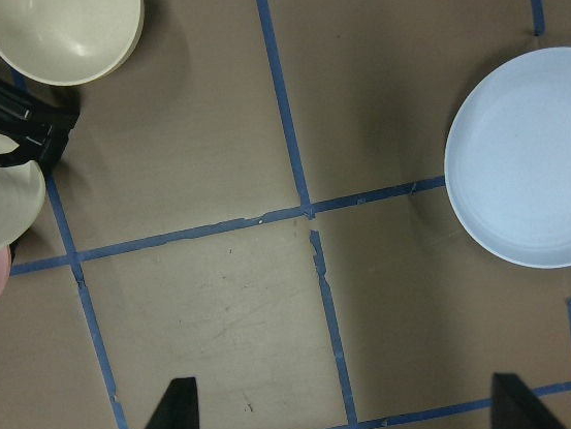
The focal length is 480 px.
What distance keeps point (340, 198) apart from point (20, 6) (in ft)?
1.100

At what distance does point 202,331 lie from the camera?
496mm

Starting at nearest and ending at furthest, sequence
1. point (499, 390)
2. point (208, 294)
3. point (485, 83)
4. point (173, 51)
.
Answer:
point (499, 390), point (485, 83), point (173, 51), point (208, 294)

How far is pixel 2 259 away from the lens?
1.462 feet

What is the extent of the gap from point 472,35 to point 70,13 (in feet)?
1.207

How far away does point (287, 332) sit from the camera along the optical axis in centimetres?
49.2

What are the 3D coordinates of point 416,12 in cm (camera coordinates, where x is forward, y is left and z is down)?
(43.5, -12.0, -18.5)

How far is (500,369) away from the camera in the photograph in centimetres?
48.8

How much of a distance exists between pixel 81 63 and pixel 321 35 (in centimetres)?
21.9

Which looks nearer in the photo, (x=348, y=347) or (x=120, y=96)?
(x=120, y=96)

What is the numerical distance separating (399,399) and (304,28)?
0.384 meters

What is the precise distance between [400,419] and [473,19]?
1.329 ft

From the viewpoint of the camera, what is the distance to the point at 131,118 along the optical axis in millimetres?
464

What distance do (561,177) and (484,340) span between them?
17.9 centimetres

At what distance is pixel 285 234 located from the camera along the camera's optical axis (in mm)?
475

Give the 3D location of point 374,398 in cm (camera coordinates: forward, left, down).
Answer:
(50.0, -9.3, 19.3)

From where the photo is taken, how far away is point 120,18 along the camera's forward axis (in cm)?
43.6

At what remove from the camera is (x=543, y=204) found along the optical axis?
0.453 metres

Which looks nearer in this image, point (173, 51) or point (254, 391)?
point (173, 51)

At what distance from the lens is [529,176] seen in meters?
0.449

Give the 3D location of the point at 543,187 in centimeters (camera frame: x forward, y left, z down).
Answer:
(45.1, -24.8, -2.6)

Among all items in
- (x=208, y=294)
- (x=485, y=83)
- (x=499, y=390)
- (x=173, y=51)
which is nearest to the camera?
(x=499, y=390)

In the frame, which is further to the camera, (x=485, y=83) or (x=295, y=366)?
(x=295, y=366)
